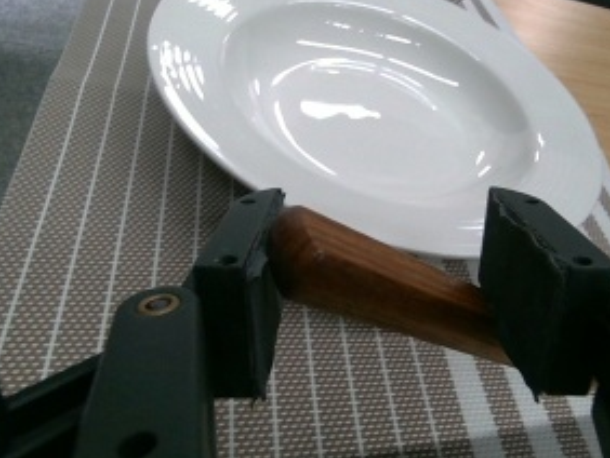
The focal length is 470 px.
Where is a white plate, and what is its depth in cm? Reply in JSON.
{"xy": [349, 91], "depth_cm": 24.8}
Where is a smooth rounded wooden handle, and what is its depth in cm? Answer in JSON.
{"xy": [340, 271], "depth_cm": 8.3}
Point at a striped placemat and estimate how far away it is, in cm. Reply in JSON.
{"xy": [390, 413], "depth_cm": 15.1}
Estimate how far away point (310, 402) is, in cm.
14.6
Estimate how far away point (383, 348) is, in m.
0.165
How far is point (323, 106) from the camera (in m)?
0.233
